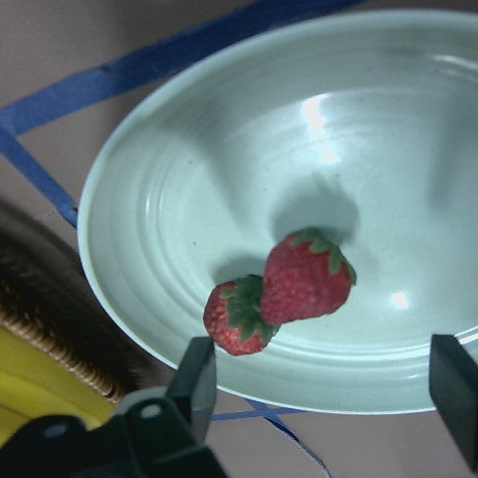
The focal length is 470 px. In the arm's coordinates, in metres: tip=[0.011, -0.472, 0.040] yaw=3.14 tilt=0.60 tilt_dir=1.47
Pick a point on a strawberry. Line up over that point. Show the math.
Strawberry: at (309, 276)
Spot straight below the gripper: (324, 315)
Error right in the image ≈ -0.006 m
Error up in the image ≈ 0.016 m
Image right, in the arm's axes = (cos(yaw), sin(yaw)) = (cos(3.14), sin(3.14)) = (-1.000, 0.002)
Image up, in the arm's axes = (-sin(yaw), cos(yaw)) = (-0.002, -1.000)
Move = error right · image right + error up · image up = -0.006 · (-1.000, 0.002) + 0.016 · (-0.002, -1.000) = (0.006, -0.016) m
New position = tip + move = (0.011, -0.472) + (0.006, -0.016) = (0.017, -0.488) m
Distance to move = √(0.006² + (-0.016)²) = 0.017 m
Lined up before moving (within 0.02 m)? 0.017 < 0.02, so yes
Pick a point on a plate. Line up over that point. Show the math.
Plate: at (431, 136)
Spot straight below the gripper: (324, 315)
Error right in the image ≈ 0.029 m
Error up in the image ≈ 0.063 m
Image right, in the arm's axes = (cos(yaw), sin(yaw)) = (cos(3.14), sin(3.14)) = (-1.000, 0.002)
Image up, in the arm's axes = (-sin(yaw), cos(yaw)) = (-0.002, -1.000)
Move = error right · image right + error up · image up = 0.029 · (-1.000, 0.002) + 0.063 · (-0.002, -1.000) = (-0.029, -0.063) m
New position = tip + move = (0.011, -0.472) + (-0.029, -0.063) = (-0.018, -0.535) m
Distance to move = √((-0.029)² + (-0.063)²) = 0.069 m
Lined up before moving (within 0.02 m)? 0.069 ≥ 0.02, so no
